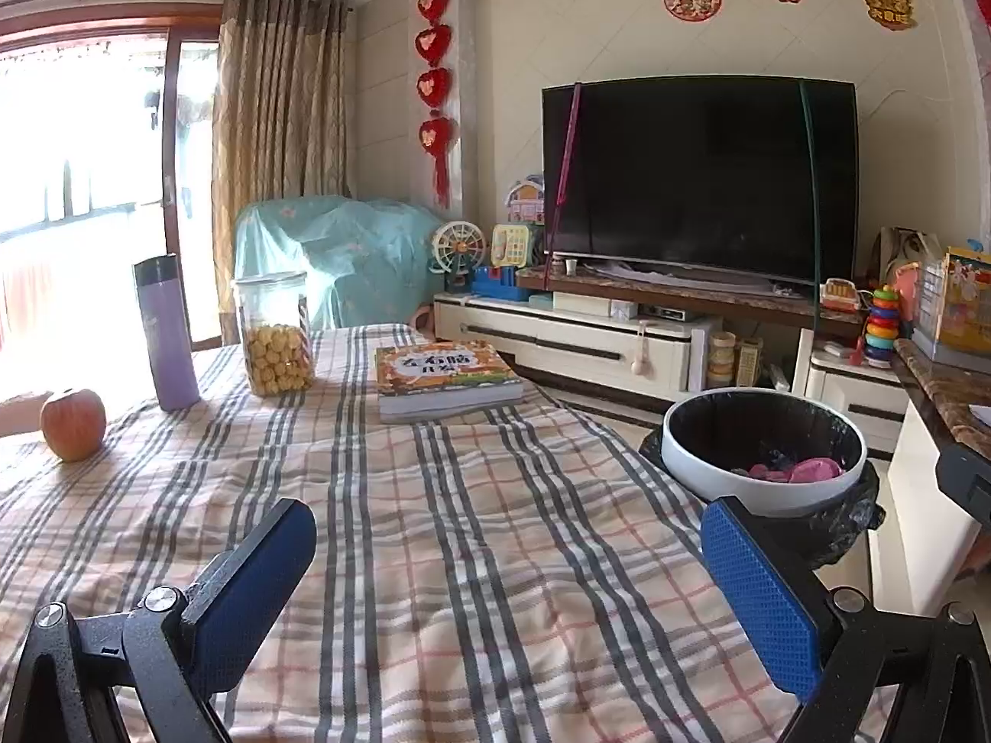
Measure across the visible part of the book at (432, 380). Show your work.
True span ~ 15.7 cm
Endpoints: (377, 386), (513, 372)
Span in pixels = sqrt((513 - 377)**2 + (386 - 372)**2) = 137 px
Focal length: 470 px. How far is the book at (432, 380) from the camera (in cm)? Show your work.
Distance = focal length * true span / span in pixels = 470 * 15.7 / 137 = 53.9 cm
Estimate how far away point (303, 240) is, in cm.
201.3
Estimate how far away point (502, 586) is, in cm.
26.1
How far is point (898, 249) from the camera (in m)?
1.149
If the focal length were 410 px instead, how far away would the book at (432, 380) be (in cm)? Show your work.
Distance = focal length * true span / span in pixels = 410 * 15.7 / 137 = 47.0 cm
